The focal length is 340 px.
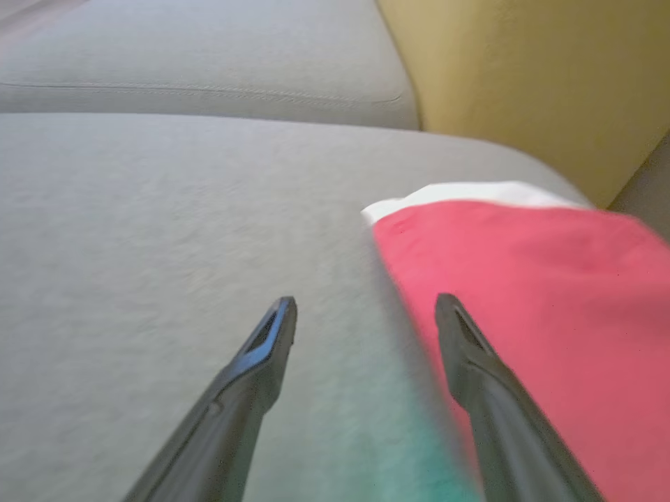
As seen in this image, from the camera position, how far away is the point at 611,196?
502 millimetres

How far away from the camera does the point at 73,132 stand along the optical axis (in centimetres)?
25.7

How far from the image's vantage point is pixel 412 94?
0.500 metres

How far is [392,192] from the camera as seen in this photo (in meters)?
0.235

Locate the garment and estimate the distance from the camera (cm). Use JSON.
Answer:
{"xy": [562, 300], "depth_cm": 12.9}

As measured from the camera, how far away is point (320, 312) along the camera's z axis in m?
0.159

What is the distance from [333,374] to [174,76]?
1.409ft

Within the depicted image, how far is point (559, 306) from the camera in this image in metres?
0.127

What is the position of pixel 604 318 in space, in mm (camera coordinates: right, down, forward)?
(106, 27, 125)

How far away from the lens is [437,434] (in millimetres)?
125

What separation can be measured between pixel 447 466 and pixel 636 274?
0.122m

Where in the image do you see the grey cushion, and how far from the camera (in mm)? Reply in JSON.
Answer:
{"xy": [88, 243], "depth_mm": 176}

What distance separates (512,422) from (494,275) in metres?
0.087

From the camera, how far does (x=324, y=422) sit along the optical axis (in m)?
0.125

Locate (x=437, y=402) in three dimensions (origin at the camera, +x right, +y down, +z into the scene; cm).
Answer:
(4.2, 6.2, 13.4)

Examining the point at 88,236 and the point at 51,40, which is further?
the point at 51,40

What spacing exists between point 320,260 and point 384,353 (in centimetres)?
6.1

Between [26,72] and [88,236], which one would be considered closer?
[88,236]

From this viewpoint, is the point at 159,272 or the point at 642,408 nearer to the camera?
the point at 642,408
